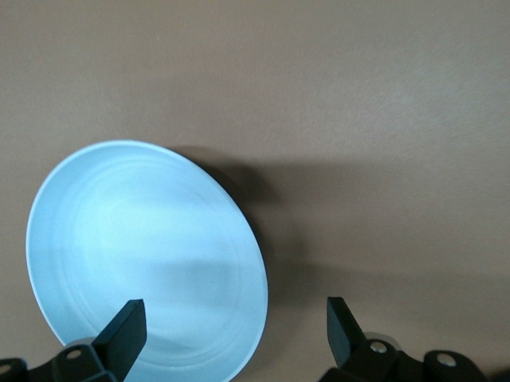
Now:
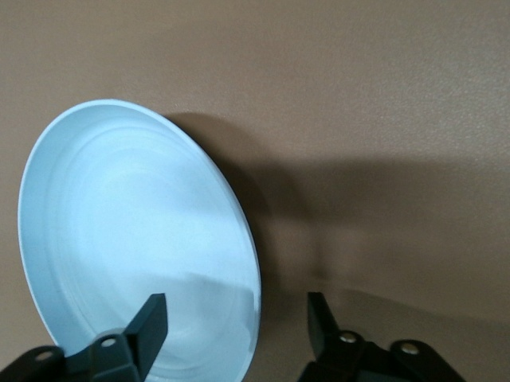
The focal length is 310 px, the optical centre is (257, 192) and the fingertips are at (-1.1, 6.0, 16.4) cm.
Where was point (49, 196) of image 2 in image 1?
[56, 215]
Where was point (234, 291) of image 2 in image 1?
[237, 270]
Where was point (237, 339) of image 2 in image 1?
[247, 315]
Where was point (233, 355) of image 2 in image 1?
[244, 331]
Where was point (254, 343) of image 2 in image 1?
[262, 315]
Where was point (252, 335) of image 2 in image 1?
[261, 309]
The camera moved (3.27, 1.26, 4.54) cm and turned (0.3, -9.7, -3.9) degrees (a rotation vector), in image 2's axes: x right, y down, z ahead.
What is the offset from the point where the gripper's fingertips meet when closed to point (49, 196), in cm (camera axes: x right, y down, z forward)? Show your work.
Match in image 1: (56, 215)
Lens distortion: small
With the camera's turn undone = (56, 215) rotated by (-0.3, 9.7, 3.9) degrees = (123, 204)
Shift in x = 123 - 49 = 74 px
Pixels from centre = 123 - 257 = -134 px
Depth = (focal length * move right - pixels from centre * move ahead) / shift = (310 * 3.27 - (-134) * 4.54) / 74 = (1013.7 - (-608.36)) / 74 = 1622.06 / 74 = 21.9 cm
Right of the camera ~ -14.9 cm
Down from the camera ~ 0.3 cm
From the fingertips = (right, down, depth) - fingertips = (-14.9, 0.3, 21.9) - (-1.1, 6.0, 16.4) = (-13.8, -5.7, 5.5) cm
If I closed now, would that point be between the fingertips? no
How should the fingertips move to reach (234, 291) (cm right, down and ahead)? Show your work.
Match in image 1: (237, 270)
Lens distortion: small
With the camera's turn undone = (237, 270) rotated by (-0.3, 9.7, 3.9) degrees = (284, 272)
Shift in x = 284 - 234 = 50 px
Pixels from centre = 284 - 257 = 27 px
Depth = (focal length * move right - pixels from centre * move ahead) / shift = (310 * 3.27 - 27 * 4.54) / 50 = (1013.7 - 122.58) / 50 = 891.12 / 50 = 17.8 cm
Right of the camera = (x - centre x) * depth / focal length = (234 - 257) * 17.8 / 310 = -1.3 cm
Down from the camera = (y - centre y) * depth / focal length = (291 - 192) * 17.8 / 310 = 5.7 cm
From the fingertips = (right, down, depth) - fingertips = (-1.3, 5.7, 17.8) - (-1.1, 6.0, 16.4) = (-0.2, -0.3, 1.4) cm
If I closed now, would that point be between the fingertips? maybe
